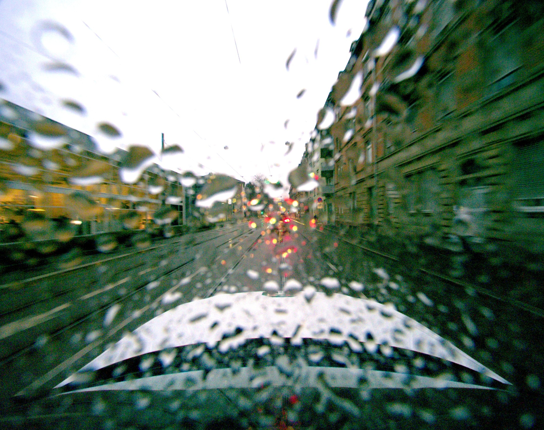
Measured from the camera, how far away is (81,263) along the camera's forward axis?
7037 mm

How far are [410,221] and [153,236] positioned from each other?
15.6m

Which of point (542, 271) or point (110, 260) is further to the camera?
point (110, 260)

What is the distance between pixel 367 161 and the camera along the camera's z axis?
905cm

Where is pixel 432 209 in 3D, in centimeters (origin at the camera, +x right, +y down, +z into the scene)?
(717, -22, 932)

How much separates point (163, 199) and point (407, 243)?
75.5 feet

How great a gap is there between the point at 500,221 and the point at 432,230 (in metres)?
2.94

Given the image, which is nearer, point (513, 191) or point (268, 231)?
point (513, 191)

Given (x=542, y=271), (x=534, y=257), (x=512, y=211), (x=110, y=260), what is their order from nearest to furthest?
(x=542, y=271)
(x=534, y=257)
(x=512, y=211)
(x=110, y=260)

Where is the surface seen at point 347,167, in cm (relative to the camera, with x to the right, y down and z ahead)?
(700, -450, 2000)

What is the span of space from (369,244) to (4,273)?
12.6 m

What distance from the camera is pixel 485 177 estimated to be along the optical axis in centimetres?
658

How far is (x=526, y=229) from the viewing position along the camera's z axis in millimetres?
5642

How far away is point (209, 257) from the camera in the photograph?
7424 millimetres

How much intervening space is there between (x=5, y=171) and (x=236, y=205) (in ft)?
196

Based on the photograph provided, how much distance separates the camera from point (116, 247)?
10.1 meters

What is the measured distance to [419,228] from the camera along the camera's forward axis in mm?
9905

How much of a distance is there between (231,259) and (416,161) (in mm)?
9740

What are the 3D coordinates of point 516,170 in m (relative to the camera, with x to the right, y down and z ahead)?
(7.07, -1.25, 5.99)

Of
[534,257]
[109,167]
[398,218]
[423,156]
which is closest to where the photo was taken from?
[534,257]

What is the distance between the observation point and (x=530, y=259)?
17.8 ft

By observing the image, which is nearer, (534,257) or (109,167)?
(534,257)

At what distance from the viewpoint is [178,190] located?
27676 mm
